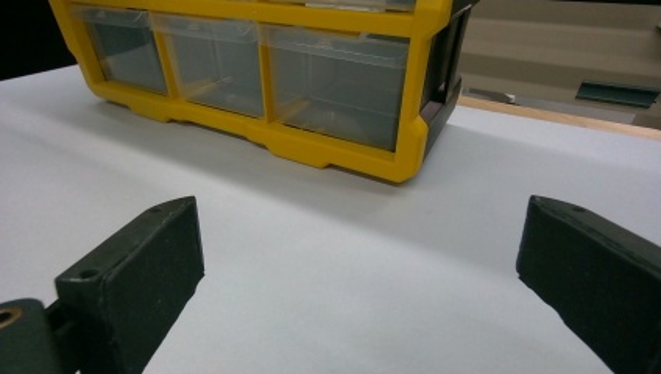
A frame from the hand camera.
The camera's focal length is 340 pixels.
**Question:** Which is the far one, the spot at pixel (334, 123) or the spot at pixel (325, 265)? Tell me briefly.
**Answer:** Looks like the spot at pixel (334, 123).

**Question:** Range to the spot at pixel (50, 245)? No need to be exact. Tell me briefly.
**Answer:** That's 206mm.

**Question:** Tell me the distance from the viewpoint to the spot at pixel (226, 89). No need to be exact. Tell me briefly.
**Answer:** 311mm from the camera.

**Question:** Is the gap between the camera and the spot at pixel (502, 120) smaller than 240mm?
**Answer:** Nope

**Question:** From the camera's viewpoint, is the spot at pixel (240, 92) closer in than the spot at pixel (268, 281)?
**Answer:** Nope

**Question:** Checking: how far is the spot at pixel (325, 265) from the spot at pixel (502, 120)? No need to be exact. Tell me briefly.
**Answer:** The distance is about 278mm.

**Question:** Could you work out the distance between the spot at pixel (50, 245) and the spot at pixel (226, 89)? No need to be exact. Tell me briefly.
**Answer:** Looks like 181mm.

